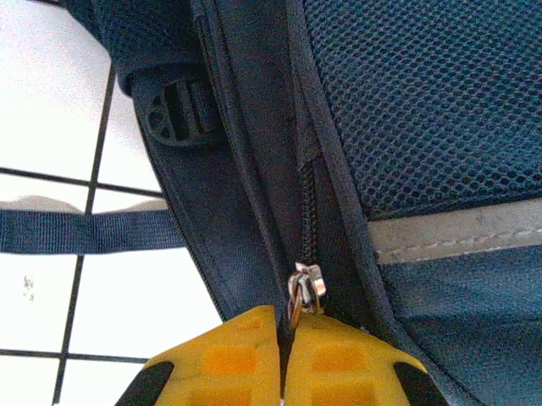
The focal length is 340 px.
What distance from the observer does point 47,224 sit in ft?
0.618

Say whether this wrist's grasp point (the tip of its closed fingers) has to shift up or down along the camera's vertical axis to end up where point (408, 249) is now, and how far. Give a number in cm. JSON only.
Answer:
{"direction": "up", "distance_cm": 2.4}

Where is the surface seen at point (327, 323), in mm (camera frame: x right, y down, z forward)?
(14, 28, 80)

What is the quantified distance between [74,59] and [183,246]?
0.126 meters

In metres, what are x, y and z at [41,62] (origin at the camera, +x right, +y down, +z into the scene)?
(-0.130, -0.082, 0.189)

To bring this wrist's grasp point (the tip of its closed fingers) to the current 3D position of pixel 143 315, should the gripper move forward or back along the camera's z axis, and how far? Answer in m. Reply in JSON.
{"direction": "forward", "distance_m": 0.106}

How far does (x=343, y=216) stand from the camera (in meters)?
0.083

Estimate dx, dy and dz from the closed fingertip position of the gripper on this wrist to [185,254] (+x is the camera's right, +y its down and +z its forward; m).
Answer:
(-0.053, -0.004, 0.111)

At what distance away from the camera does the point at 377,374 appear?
0.061 m

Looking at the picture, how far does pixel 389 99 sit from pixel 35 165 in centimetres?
19.4

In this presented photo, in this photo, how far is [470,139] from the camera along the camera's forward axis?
0.260 feet

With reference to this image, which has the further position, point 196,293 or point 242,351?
point 196,293

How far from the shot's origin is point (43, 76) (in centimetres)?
18.9

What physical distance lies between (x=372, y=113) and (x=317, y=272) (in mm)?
42

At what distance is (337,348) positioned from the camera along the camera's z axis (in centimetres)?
7.1

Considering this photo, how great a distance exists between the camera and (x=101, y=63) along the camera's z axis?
196mm

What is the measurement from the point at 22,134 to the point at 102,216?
0.063m

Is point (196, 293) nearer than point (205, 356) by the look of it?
No

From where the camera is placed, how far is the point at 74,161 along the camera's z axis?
193 millimetres

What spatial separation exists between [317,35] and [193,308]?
0.558ft

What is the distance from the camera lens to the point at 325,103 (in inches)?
3.35

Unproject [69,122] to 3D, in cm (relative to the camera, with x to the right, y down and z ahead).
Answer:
(-11.6, -4.8, 19.2)

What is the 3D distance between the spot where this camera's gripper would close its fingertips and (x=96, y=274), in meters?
0.144

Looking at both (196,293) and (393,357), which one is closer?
(393,357)

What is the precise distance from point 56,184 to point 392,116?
7.39 inches
